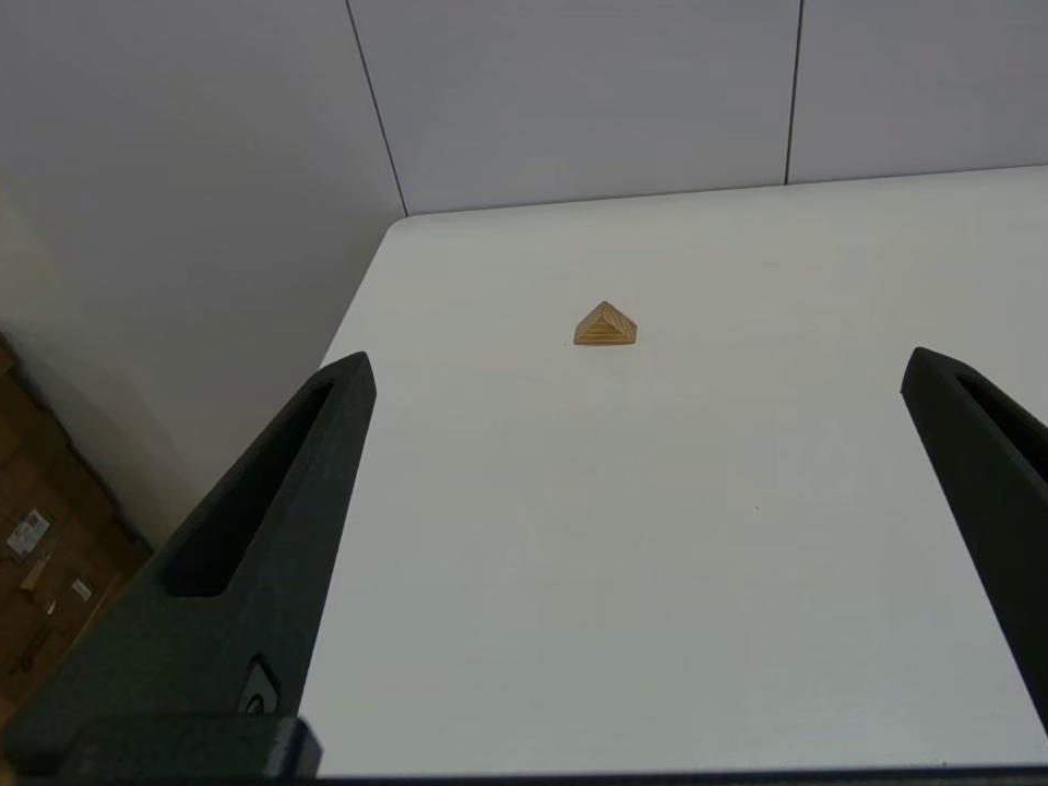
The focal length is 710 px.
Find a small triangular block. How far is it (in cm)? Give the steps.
Position in the image: (604, 329)
Edges: (579, 323), (634, 323)
Span in the image = 634 - 579 = 55 px
True span: about 4.3 cm
Distance = focal length * true span / span in the image = 710 * 4.3 / 55 = 55.5 cm
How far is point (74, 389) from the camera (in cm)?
98.0
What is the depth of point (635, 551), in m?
0.392
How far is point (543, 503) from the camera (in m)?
0.424
